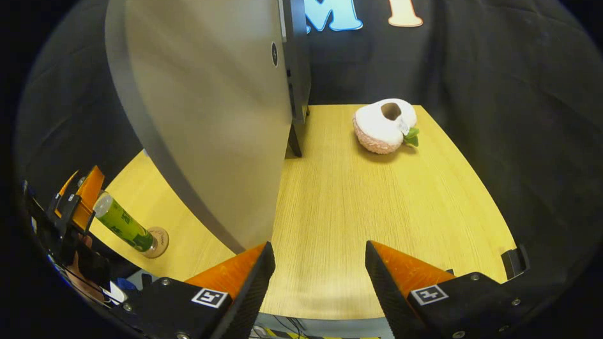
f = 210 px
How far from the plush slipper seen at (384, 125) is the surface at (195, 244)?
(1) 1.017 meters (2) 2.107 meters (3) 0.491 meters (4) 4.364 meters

3

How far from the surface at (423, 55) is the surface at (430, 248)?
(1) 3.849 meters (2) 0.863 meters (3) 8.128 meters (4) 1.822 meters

2

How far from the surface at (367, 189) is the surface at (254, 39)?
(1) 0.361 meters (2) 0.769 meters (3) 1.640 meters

1

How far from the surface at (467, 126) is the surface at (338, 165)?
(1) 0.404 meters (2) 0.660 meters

2

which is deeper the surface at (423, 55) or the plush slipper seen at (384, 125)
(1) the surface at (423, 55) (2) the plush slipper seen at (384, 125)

1

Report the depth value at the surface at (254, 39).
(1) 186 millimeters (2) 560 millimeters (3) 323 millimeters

1

